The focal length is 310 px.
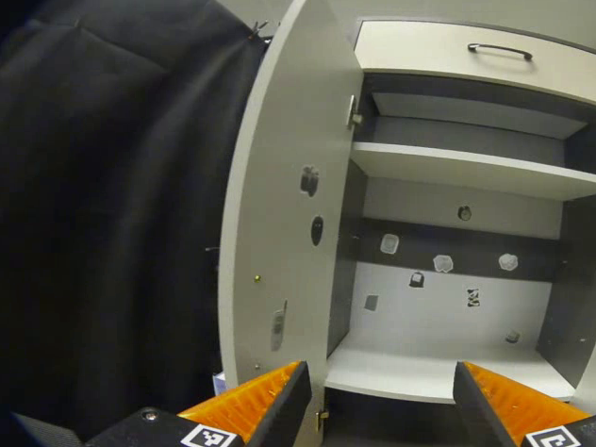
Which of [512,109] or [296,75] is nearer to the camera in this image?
[296,75]

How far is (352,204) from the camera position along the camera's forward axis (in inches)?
22.46

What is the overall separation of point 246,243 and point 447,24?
0.571m

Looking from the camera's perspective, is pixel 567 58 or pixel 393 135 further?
pixel 393 135

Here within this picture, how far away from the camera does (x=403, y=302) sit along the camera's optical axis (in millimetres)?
649

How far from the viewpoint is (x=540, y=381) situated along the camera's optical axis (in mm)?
356

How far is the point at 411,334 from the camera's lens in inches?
25.07

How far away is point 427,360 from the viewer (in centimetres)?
52.3

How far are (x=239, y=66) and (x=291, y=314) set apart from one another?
927 millimetres

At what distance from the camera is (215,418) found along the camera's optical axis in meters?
0.092

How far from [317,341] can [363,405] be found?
0.375m

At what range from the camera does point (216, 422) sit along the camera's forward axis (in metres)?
0.089

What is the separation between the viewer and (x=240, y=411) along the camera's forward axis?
100mm

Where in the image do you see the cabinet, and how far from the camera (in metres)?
[481, 60], 0.380 metres

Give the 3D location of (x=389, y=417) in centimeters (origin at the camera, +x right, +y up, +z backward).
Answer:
(17.0, -50.1, -53.0)

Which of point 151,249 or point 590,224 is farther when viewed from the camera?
point 151,249

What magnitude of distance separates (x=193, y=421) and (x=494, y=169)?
1.716ft

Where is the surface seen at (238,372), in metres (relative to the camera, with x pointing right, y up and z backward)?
(-0.056, -0.131, -0.213)
